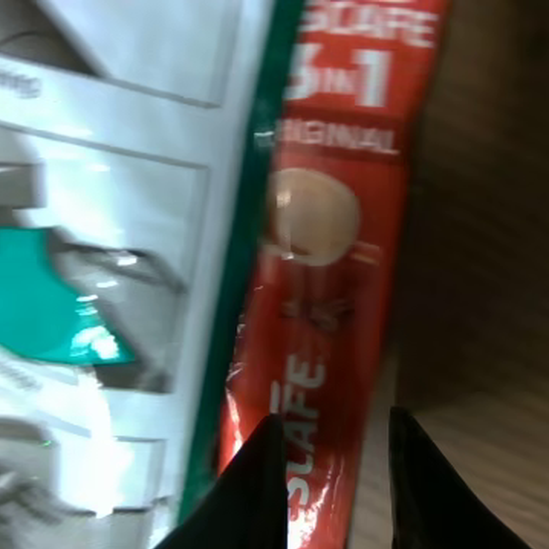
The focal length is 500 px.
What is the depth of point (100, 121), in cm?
7.4
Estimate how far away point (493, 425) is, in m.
0.103
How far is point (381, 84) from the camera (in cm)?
7.8
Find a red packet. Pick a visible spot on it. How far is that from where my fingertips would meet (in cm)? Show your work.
Where the fingertips would meet: at (324, 455), depth: about 9.5 cm
Red packet: at (305, 367), depth: about 8.7 cm
Ahead = object depth - fingertip depth = 8.7 - 9.5 = -0.8 cm
Right of the fingertips: about -0.3 cm
Down from the fingertips: about -1.8 cm
Straight-line distance = sqrt(ahead^2 + right^2 + down^2) = sqrt((-0.8)^2 + (-0.3)^2 + (-1.8)^2) = 2.0 cm
